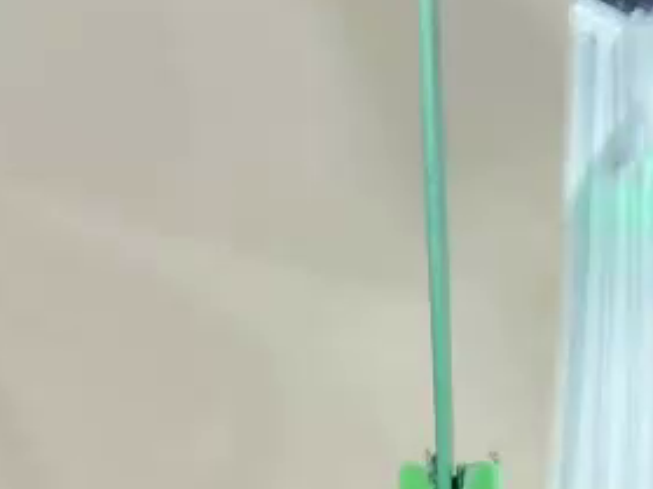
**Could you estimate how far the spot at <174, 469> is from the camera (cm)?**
38.5 cm

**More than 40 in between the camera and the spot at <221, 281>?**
no

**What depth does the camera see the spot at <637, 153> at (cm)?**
81.3 cm

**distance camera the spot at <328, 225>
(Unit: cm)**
48.2 cm

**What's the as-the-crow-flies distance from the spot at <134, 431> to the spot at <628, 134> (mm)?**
625 mm

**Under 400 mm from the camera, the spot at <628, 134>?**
no

